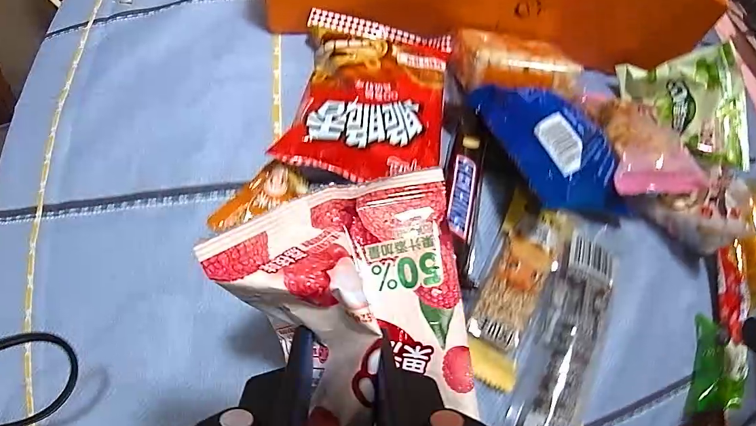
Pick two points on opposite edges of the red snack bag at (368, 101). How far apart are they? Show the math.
True size ≈ 7.6 cm
Edge pixels: (307, 88), (440, 117)
Apparent size = √((440 - 307)² + (117 - 88)²) = 136 px
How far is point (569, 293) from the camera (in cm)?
19.2
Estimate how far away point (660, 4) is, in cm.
18.5
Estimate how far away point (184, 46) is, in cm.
25.2
